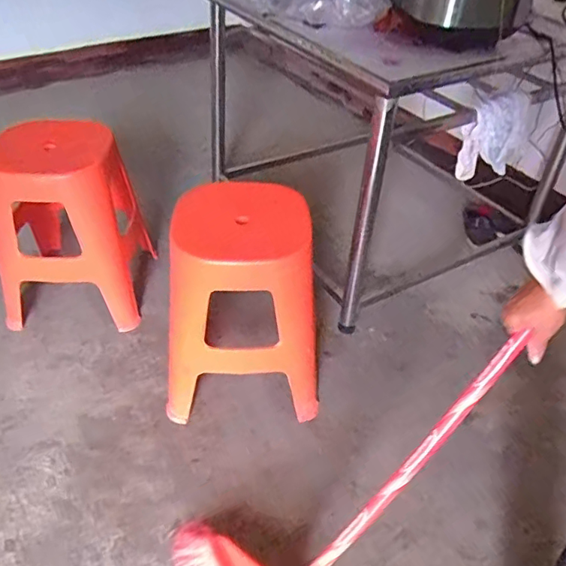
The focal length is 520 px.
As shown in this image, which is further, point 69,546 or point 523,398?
point 523,398

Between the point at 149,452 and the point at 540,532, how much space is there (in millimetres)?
823

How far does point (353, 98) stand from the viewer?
225.7 cm

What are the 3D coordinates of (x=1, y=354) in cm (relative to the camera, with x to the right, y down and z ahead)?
(-72.9, 18.6, 135.9)

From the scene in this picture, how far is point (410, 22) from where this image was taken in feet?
3.943

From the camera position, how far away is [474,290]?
1.575 metres

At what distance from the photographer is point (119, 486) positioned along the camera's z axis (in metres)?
1.102

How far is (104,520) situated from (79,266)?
1.964ft

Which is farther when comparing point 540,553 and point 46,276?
point 46,276

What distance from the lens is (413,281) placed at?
5.074 ft

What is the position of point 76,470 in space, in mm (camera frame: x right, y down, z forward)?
(-444, 403, 1128)

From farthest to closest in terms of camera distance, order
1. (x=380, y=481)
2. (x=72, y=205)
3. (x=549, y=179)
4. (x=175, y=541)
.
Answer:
(x=549, y=179), (x=72, y=205), (x=380, y=481), (x=175, y=541)

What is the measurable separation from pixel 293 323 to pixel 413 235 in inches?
34.71

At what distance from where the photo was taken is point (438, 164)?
1.774m

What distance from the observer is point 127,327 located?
56.87 inches

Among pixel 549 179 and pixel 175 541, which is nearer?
pixel 175 541

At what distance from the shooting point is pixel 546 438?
1203mm

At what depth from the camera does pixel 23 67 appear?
7.972 feet

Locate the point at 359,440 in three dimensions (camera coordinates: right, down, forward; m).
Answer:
(0.176, 0.360, 1.200)

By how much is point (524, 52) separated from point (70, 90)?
6.030ft

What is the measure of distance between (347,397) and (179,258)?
57.3cm

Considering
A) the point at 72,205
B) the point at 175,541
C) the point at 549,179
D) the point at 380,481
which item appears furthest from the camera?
the point at 549,179

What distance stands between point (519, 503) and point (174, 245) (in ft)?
2.902
